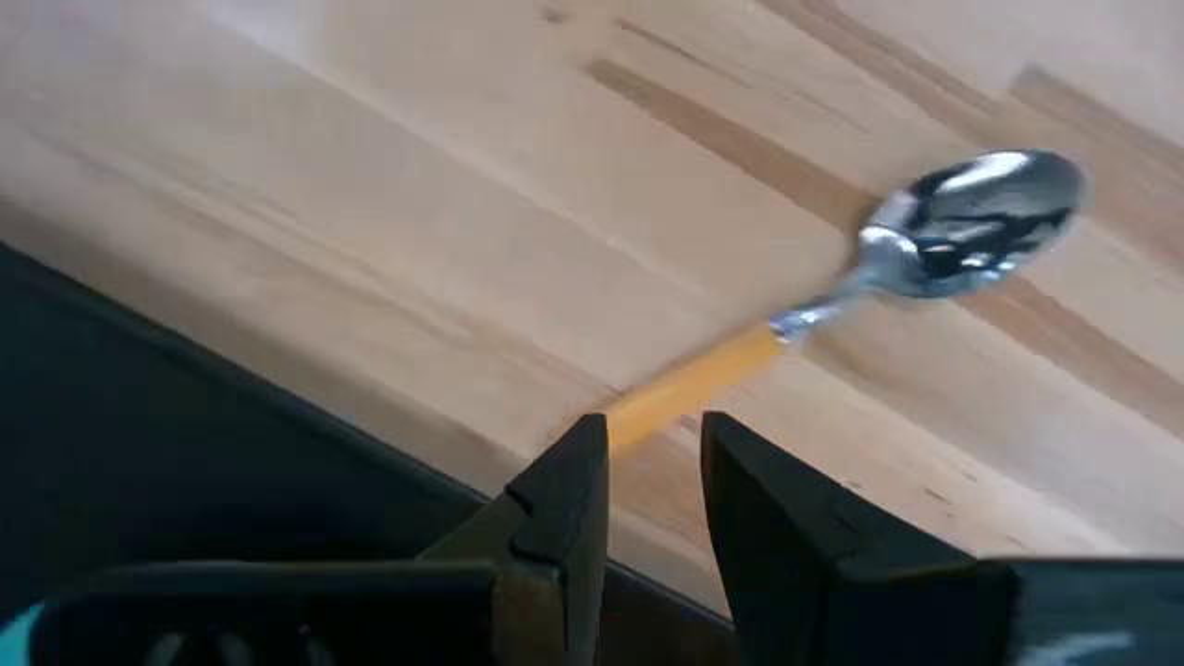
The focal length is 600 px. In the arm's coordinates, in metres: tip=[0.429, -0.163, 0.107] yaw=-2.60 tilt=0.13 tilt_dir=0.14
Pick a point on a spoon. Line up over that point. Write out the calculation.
Spoon: pixel (959, 228)
Where the gripper would land: (671, 294)
Gap right in the image ≈ 0.090 m
Gap up in the image ≈ 0.025 m
Image right, in the arm's axes = (cos(yaw), sin(yaw)) = (cos(-2.60), sin(-2.60)) = (-0.857, -0.516)
Image up, in the arm's axes = (-sin(yaw), cos(yaw)) = (0.516, -0.857)
Move = gap right × image right + gap up × image up = 0.090 × (-0.857, -0.516) + 0.025 × (0.516, -0.857) = (-0.064, -0.068) m
Goal = tip + move = (0.429, -0.163) + (-0.064, -0.068) = (0.365, -0.231) m
Length of the move = √((-0.064)² + (-0.068)²) = 0.093 m
Lined up to begin with (within 0.02 m)? 0.093 ≥ 0.02, so no
